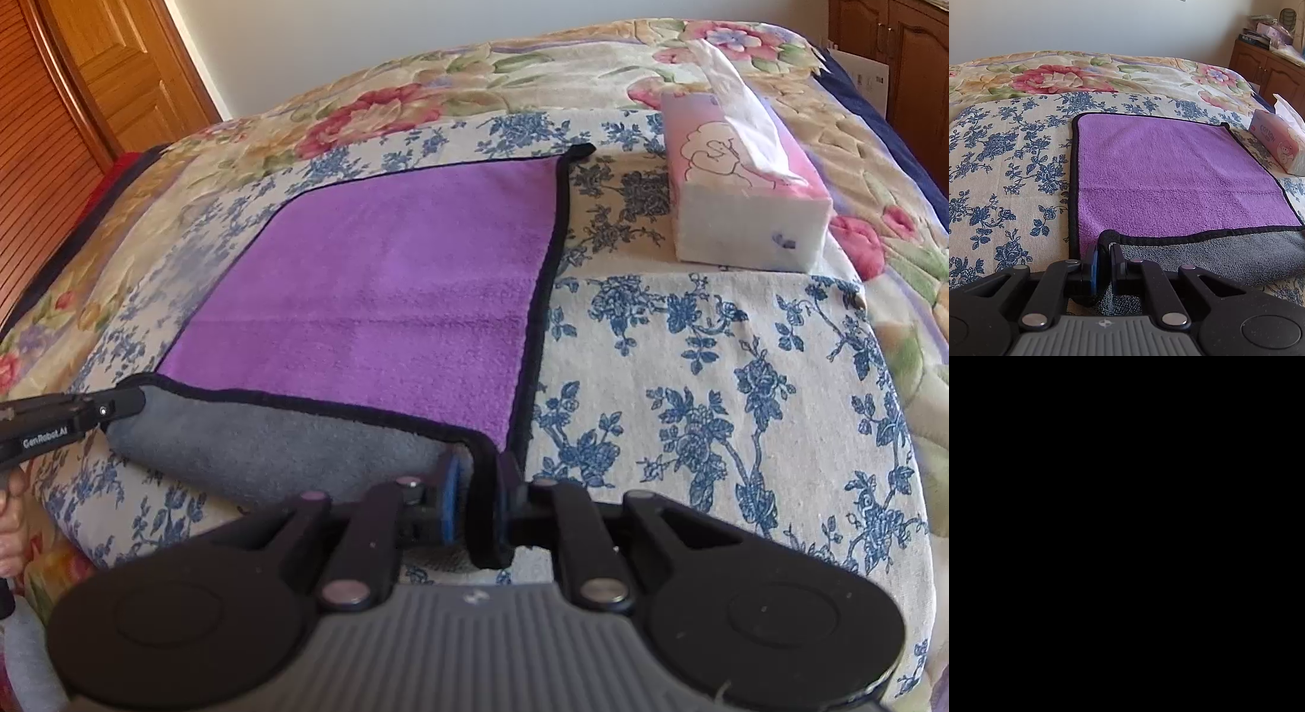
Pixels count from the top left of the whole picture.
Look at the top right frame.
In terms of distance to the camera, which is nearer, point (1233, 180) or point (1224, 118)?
point (1233, 180)

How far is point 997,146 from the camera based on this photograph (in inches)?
9.41

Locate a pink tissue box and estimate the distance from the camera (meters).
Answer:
[1285,146], 0.316 meters

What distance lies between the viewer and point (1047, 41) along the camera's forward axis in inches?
45.28

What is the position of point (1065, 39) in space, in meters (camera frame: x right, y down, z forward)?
(-0.334, -0.809, 1.176)

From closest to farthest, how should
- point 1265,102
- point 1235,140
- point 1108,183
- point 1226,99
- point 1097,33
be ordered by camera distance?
point 1108,183, point 1235,140, point 1226,99, point 1265,102, point 1097,33

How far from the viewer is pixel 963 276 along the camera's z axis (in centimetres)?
11.8

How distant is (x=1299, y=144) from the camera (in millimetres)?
295

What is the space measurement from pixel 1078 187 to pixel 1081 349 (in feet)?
0.533

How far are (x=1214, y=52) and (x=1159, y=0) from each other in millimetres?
528

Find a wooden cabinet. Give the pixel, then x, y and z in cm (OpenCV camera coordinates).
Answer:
[1295,82], at (90.5, -52.1, 95.1)

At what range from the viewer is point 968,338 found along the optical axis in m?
0.040

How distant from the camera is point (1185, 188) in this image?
0.743 ft

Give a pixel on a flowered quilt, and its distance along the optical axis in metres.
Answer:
(1056, 76), 0.515 metres

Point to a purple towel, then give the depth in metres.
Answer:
(1167, 172), 0.242 metres

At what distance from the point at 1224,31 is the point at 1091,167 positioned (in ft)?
5.352

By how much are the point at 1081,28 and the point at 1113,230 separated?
53.31 inches

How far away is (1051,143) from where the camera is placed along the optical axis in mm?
258

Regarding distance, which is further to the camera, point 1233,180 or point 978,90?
point 978,90

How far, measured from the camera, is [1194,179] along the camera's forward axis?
0.792 feet

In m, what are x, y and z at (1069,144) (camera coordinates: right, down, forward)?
(-0.065, -0.039, 0.261)
